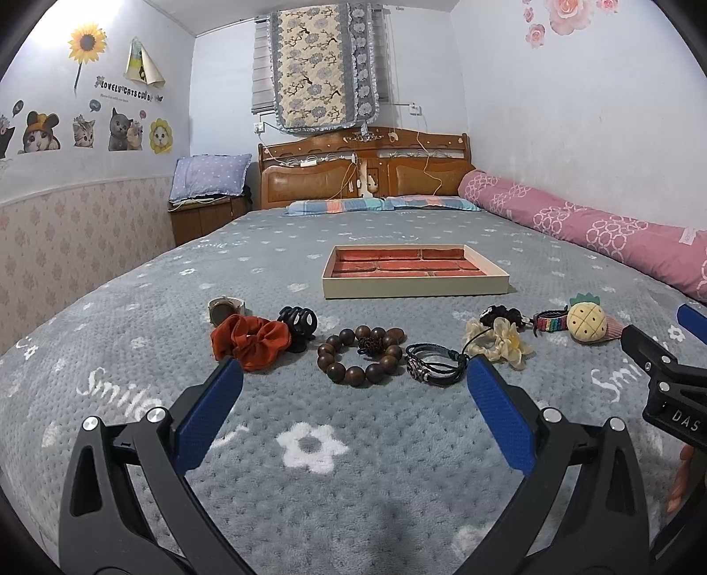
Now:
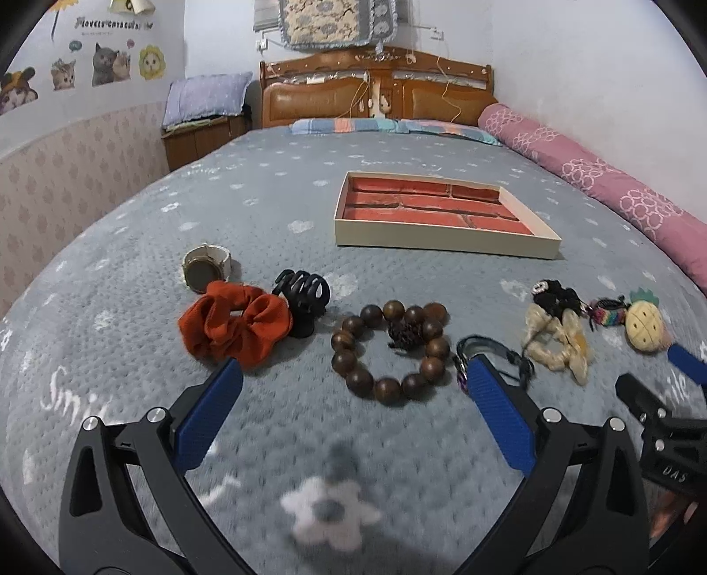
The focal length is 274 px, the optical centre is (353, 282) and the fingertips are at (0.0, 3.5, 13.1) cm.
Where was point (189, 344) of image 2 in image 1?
[217, 350]
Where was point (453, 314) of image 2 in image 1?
[410, 335]
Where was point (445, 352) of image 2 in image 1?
[398, 353]
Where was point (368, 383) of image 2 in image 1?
[342, 372]
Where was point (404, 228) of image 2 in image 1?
[378, 281]
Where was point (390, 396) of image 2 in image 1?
[357, 378]
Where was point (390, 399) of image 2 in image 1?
[357, 380]
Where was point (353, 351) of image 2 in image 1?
[333, 356]
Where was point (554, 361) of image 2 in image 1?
[490, 354]
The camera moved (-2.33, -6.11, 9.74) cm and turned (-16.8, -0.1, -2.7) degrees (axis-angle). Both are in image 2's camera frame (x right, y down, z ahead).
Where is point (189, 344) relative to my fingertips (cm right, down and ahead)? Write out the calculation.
Same point in image 1: (217, 350)
Lens distortion: large, but it has little effect on this depth
Corrected for the turn = (217, 350) rotated by (16.8, 0.1, 2.7) degrees = (220, 262)
Parallax in y = 262 - 344 = -82 px
Pixels from centre = 262 - 282 = -20 px
Depth = (focal length · move down - pixels from centre · move ahead) / parallax = (274 · (-6.11) - (-20) · 9.74) / (-82) = (-1674.14 - (-194.8)) / (-82) = -1479.34 / (-82) = 18.0 cm
Right of the camera ≈ -12.6 cm
Down from the camera ≈ 4.8 cm
From the fingertips = (right, down, depth) - fingertips = (-12.6, 4.8, 18.0) - (0.0, 3.5, 13.1) = (-12.6, 1.3, 4.9) cm
Between the fingers? no
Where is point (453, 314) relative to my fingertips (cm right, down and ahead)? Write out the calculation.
Same point in image 1: (410, 335)
Lens distortion: small
Corrected for the turn = (410, 335) rotated by (16.8, 0.1, 2.7) degrees = (409, 257)
Parallax in y = 257 - 314 = -57 px
Pixels from centre = 257 - 282 = -25 px
Depth = (focal length · move down - pixels from centre · move ahead) / parallax = (274 · (-6.11) - (-25) · 9.74) / (-57) = (-1674.14 - (-243.5)) / (-57) = -1430.64 / (-57) = 25.1 cm
Right of the camera ≈ 9.6 cm
Down from the camera ≈ 3.1 cm
From the fingertips = (right, down, depth) - fingertips = (9.6, 3.1, 25.1) - (0.0, 3.5, 13.1) = (9.6, -0.4, 12.0) cm
Between the fingers? no
